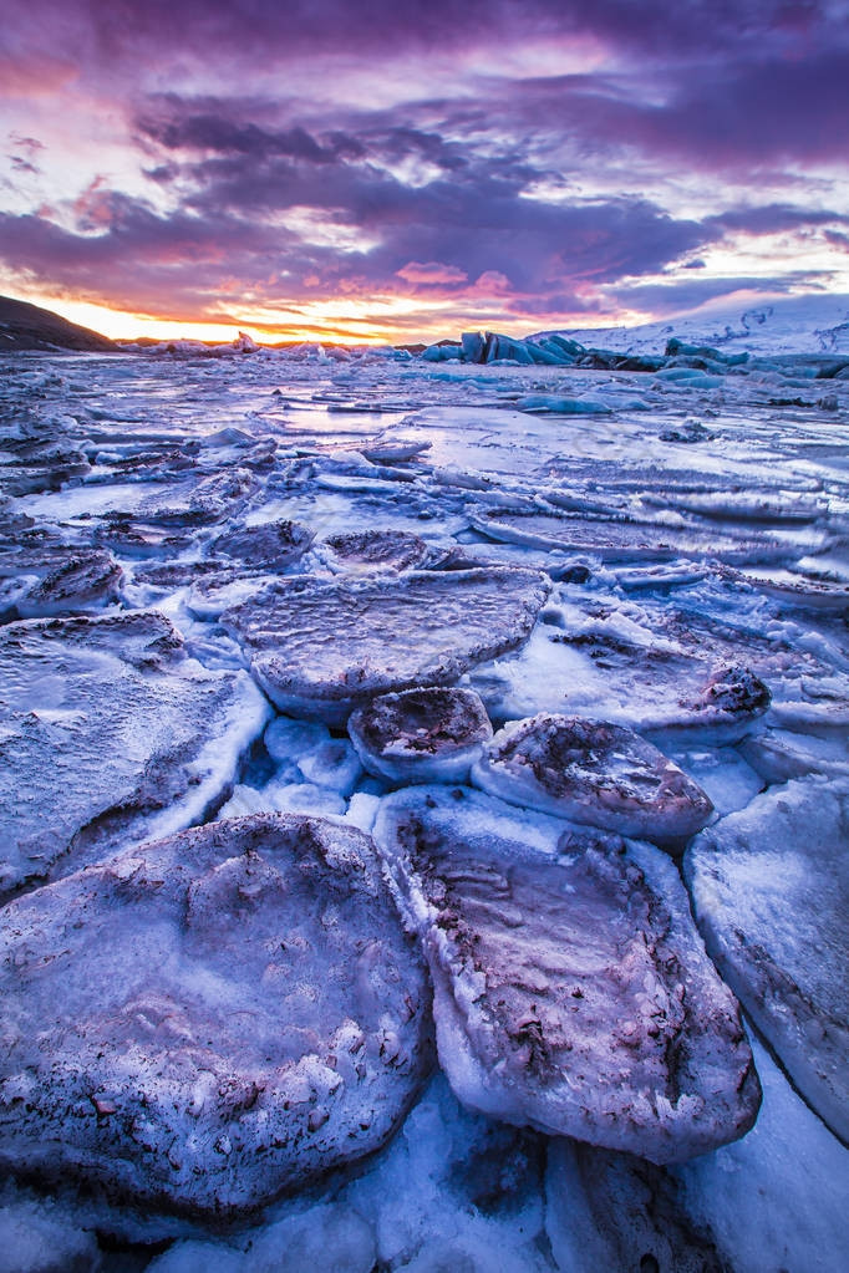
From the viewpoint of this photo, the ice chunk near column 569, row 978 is 114.4 centimetres away.
